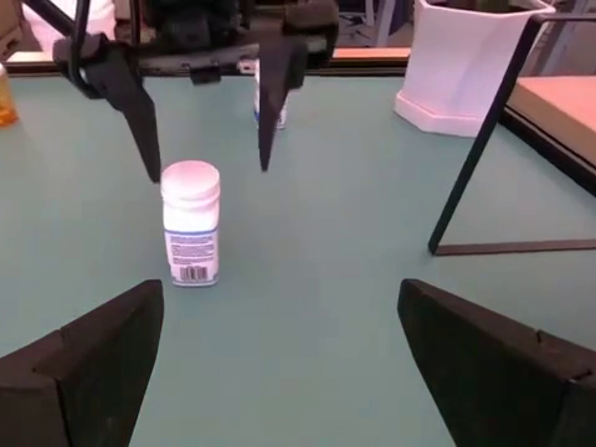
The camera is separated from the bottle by 25.8 cm.
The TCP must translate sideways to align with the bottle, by 4.2 cm left.
